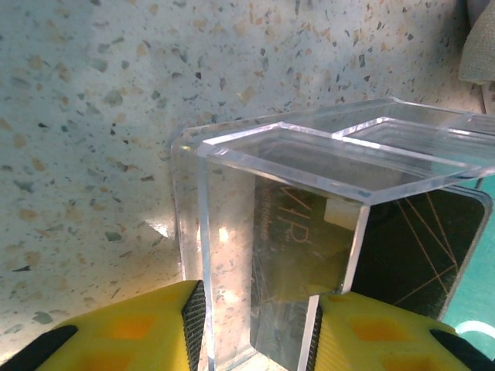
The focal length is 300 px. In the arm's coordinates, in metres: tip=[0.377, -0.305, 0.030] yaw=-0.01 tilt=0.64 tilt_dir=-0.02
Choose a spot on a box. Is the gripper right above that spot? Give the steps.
Box: at (309, 178)
Going straight down, the gripper lands at: (225, 267)
Gap right in the picture ≈ 0.006 m
Gap up in the picture ≈ 0.044 m
Picture right, in the arm's axes = (cos(yaw), sin(yaw)) = (cos(-0.01), sin(-0.01)) = (1.000, -0.010)
Picture up, in the arm's axes = (-sin(yaw), cos(yaw)) = (0.010, 1.000)
Move = gap right × picture right + gap up × picture up = 0.006 × (1.000, -0.010) + 0.044 × (0.010, 1.000) = (0.006, 0.044) m
New position = tip + move = (0.377, -0.305) + (0.006, 0.044) = (0.383, -0.261) m
Distance to move = √(0.006² + 0.044²) = 0.044 m
Lined up (within 0.02 m)? 0.044 ≥ 0.02, so no
